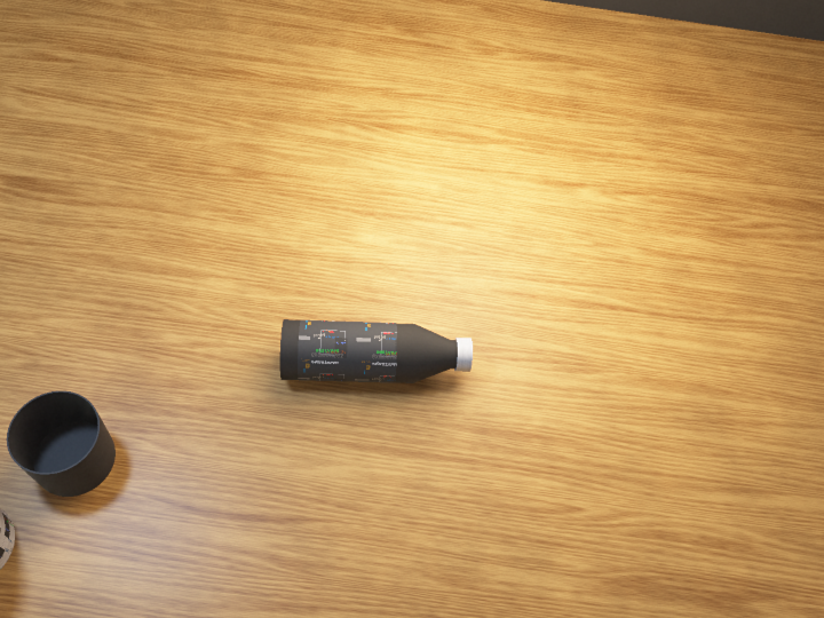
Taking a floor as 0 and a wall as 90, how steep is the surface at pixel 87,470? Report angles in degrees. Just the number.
89

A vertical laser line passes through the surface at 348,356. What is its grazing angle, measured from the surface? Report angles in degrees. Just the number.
54

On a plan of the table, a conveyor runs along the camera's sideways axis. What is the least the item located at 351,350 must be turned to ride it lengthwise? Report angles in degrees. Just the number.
0

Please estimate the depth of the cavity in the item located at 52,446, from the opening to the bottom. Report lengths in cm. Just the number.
5.8

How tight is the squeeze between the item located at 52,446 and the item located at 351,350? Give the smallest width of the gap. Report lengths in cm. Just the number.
14.7

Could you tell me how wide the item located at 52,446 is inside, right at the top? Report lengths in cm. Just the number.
6.6

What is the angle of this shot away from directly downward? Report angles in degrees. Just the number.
30

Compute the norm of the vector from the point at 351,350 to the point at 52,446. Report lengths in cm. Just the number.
26.2

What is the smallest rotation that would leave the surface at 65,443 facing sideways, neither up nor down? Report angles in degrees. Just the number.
90

